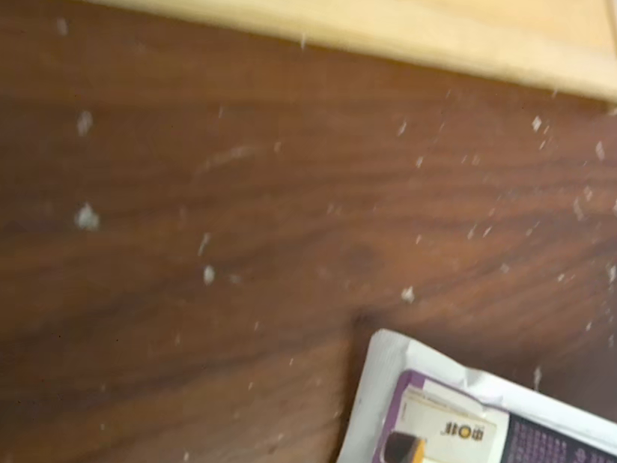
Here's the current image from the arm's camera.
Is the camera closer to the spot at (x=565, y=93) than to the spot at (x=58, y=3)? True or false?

False

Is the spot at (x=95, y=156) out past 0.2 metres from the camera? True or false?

False

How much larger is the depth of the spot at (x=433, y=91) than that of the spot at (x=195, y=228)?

0.049 metres

